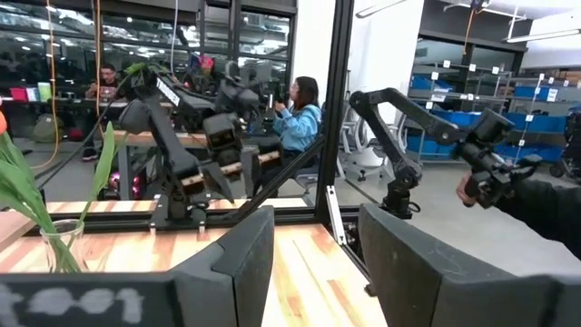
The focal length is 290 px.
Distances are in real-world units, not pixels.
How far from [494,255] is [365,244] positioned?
10.007ft

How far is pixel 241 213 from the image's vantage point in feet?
2.415

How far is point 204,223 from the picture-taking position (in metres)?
0.690

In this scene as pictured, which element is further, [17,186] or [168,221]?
[168,221]

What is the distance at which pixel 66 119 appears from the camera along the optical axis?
3.557 meters

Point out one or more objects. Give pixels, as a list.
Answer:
- clear vase [59, 250]

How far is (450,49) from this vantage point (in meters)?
4.732

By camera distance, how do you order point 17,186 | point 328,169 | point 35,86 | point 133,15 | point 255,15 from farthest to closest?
1. point 255,15
2. point 133,15
3. point 35,86
4. point 328,169
5. point 17,186

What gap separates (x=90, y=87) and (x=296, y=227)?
3875 millimetres

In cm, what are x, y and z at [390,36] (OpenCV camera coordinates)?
(129.9, -170.9, 386.0)

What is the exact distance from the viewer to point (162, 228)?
2.191ft

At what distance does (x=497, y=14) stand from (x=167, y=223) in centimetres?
603.2

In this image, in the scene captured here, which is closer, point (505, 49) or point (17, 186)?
point (17, 186)

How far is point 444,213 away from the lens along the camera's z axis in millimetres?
3322

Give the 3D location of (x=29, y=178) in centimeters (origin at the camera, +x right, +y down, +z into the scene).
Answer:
(-30.2, 1.4, 33.4)

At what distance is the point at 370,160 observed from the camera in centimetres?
388.8

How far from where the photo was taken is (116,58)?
3694mm

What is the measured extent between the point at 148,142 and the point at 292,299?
5.153 feet
